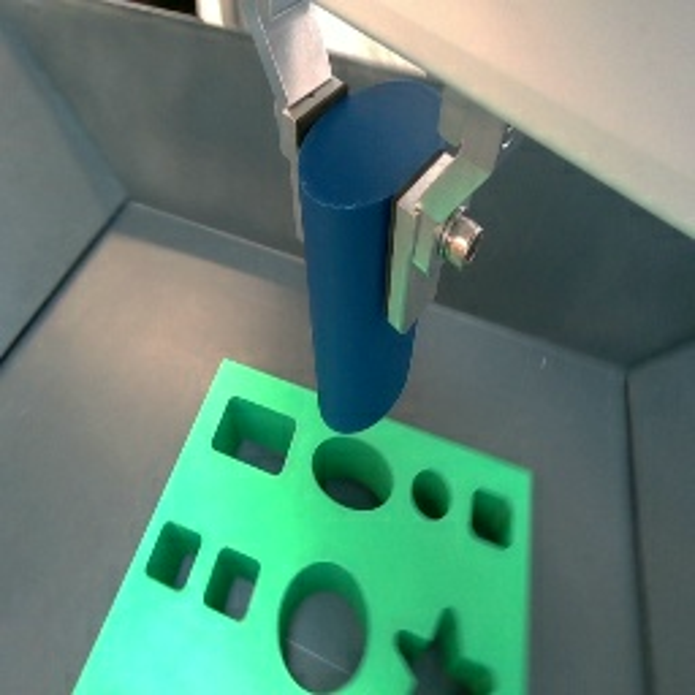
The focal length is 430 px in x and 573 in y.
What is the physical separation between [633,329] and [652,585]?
6.21 inches

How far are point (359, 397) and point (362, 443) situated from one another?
13.5cm

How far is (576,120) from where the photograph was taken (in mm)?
65

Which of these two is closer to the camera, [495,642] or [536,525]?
[495,642]

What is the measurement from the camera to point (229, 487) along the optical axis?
0.275 m

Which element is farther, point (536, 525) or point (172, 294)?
point (172, 294)

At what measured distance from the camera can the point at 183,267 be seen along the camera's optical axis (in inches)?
17.10

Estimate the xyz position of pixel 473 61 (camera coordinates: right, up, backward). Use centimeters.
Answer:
(2.3, 3.7, -7.2)

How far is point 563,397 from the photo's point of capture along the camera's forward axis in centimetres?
37.3

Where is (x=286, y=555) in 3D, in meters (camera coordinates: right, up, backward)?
(-0.032, -0.095, -0.256)

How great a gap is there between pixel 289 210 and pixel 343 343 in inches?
11.62

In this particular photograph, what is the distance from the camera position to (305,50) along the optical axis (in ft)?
0.405

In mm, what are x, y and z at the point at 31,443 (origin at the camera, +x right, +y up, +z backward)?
(-248, -58, -338)

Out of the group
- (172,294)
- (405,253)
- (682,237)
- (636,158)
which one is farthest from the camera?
(172,294)

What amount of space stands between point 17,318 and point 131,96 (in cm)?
18.9

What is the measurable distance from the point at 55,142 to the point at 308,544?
40.5cm

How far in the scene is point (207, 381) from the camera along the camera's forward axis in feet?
1.213

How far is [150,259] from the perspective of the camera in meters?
0.439

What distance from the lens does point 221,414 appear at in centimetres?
30.0

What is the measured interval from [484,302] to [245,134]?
0.252 metres

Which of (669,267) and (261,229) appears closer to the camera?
(669,267)

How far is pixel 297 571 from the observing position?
252mm

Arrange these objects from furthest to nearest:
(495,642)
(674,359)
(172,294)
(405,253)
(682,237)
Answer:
(172,294) > (674,359) > (682,237) > (495,642) > (405,253)
